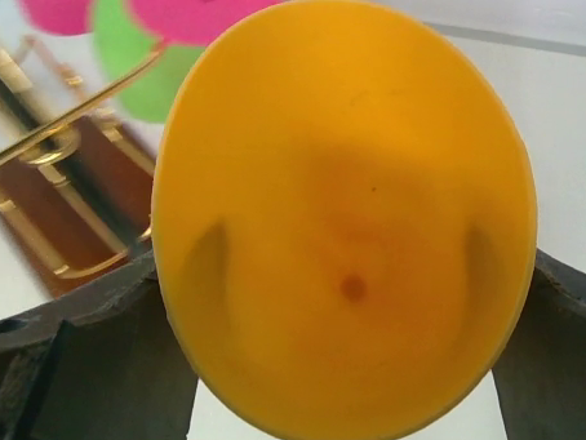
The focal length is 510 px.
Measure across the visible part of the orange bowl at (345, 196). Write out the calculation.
Physical size ≈ 7.3 cm
Edge pixels: (152, 222), (535, 222)
Size in the image = 535 − 152 = 383 px
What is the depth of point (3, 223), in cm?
44.7
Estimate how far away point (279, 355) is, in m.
0.11
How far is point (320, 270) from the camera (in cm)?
13.4
